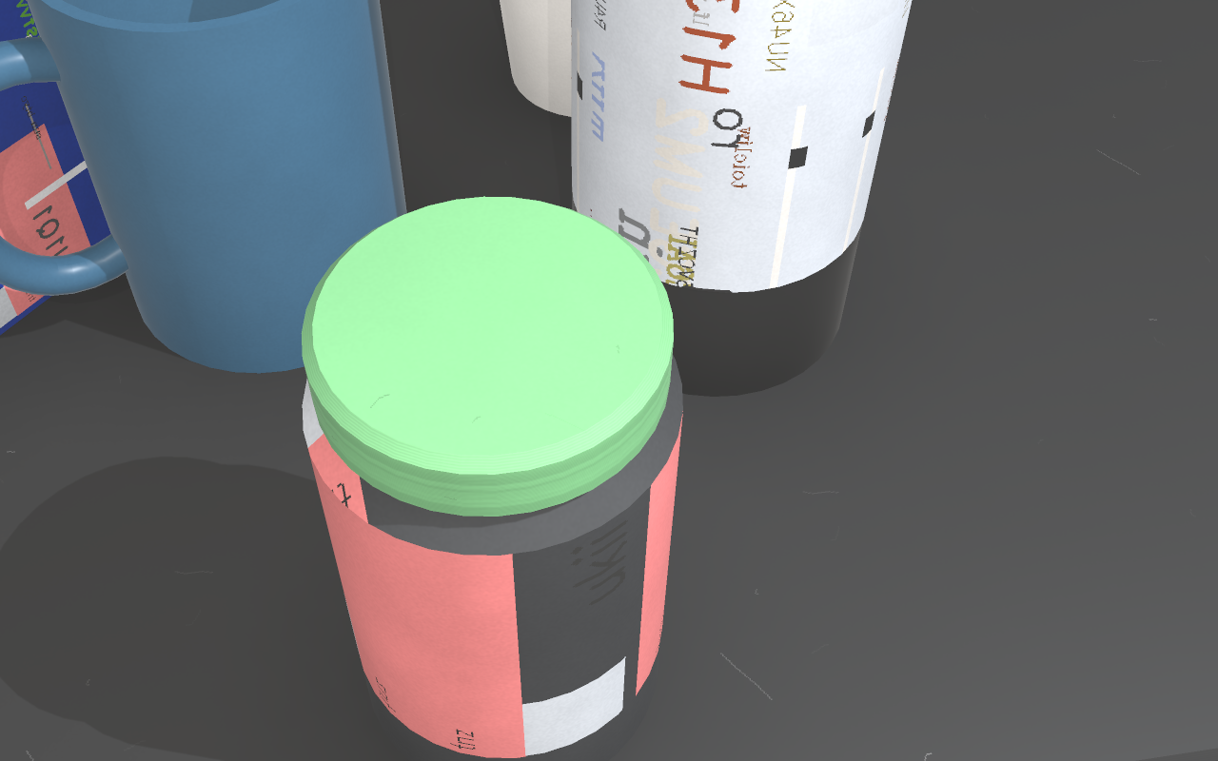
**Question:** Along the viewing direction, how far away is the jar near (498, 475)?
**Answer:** The camera sees the jar near (498, 475) at a depth of 20.3 cm.

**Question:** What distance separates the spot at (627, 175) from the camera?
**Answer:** The spot at (627, 175) sits 31.6 cm from the camera.

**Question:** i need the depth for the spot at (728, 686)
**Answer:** In this image, the depth of the spot at (728, 686) is roughly 31.0 cm.

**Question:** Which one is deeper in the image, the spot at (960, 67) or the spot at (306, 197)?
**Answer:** Comparing how far the spot at (306, 197) and the spot at (960, 67) are from the camera, the farther is the spot at (960, 67).

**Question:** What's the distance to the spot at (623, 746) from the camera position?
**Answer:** The distance from the camera to the spot at (623, 746) comes out to 30.1 cm.

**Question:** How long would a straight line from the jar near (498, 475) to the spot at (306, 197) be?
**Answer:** From the jar near (498, 475) to the spot at (306, 197) it is 14.7 cm.

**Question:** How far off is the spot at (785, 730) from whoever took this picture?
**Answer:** The spot at (785, 730) appears at a camera distance of 30.4 cm.

